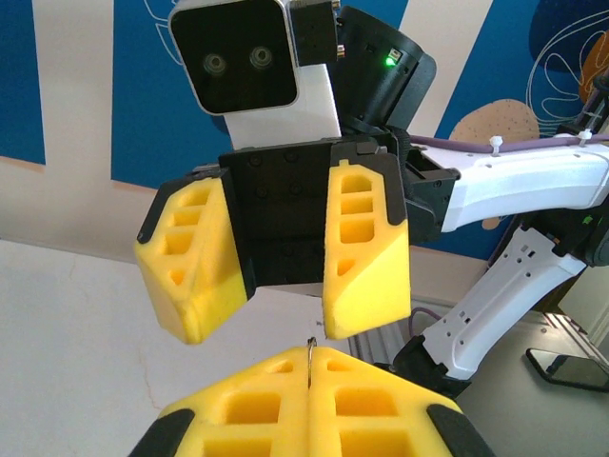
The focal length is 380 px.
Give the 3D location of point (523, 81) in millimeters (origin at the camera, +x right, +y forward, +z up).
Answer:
(364, 616, 244)

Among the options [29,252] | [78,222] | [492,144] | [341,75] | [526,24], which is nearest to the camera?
[341,75]

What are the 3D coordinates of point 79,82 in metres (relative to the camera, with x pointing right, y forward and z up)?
(-0.359, 0.590, 0.232)

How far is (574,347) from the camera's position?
0.829 metres

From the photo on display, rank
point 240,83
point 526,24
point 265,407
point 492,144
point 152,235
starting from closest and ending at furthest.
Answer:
point 265,407, point 152,235, point 240,83, point 492,144, point 526,24

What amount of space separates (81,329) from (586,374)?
0.929 metres

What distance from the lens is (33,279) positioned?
597mm

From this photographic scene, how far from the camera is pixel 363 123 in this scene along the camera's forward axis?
0.227 m

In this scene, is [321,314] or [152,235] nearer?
[152,235]

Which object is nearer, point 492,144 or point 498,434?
point 492,144

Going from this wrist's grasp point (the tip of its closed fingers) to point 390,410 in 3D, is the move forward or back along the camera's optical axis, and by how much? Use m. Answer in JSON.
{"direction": "back", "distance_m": 0.026}

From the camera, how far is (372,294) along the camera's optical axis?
0.349 feet

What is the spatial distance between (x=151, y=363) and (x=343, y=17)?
50.4 cm

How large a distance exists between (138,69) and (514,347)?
878 millimetres

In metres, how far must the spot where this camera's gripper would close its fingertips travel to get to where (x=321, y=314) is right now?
0.628

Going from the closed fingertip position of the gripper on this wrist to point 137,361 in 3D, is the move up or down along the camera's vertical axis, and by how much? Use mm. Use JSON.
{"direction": "down", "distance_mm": 153}

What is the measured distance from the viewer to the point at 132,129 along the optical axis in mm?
631

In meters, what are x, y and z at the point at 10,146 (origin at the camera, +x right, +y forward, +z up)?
(-0.505, 0.636, 0.140)

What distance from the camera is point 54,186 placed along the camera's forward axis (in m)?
0.675

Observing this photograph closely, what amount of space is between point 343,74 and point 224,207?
0.396ft

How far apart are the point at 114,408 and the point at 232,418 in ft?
1.602

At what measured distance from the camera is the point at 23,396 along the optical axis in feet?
1.461

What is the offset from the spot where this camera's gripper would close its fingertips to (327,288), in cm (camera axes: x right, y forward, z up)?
(0.4, 0.6, 1.9)

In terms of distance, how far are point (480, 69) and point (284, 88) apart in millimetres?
577

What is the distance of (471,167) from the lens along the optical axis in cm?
29.0

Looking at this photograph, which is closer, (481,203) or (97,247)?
(481,203)

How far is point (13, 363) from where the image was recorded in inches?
18.71
